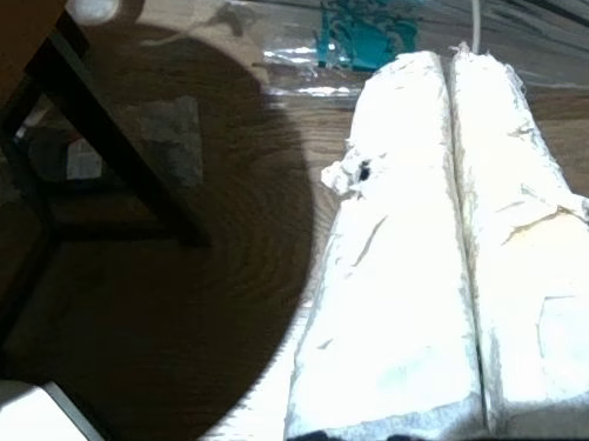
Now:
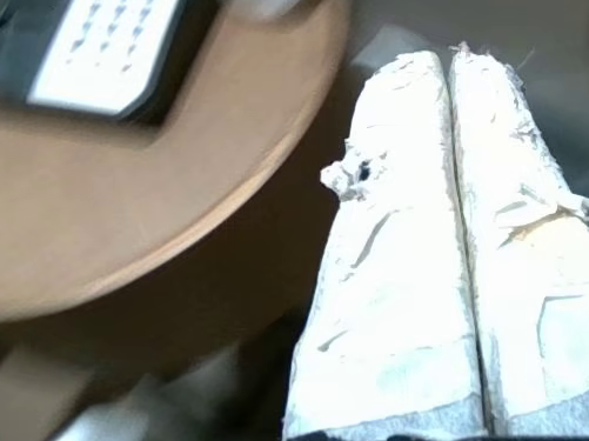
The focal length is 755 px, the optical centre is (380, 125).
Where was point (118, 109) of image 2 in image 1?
out of view
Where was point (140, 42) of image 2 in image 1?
out of view
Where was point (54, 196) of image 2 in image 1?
out of view
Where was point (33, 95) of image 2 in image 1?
out of view
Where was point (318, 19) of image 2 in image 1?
out of view
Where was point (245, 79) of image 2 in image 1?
out of view
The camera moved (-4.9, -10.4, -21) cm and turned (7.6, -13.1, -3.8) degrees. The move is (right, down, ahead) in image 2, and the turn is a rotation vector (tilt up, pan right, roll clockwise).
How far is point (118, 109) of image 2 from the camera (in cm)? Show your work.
Same point in image 1: out of view, so can't triangulate
Depth by eye ~ 48.9 cm
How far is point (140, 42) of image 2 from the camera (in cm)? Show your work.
Same point in image 1: out of view, so can't triangulate
Depth by eye ~ 50.7 cm
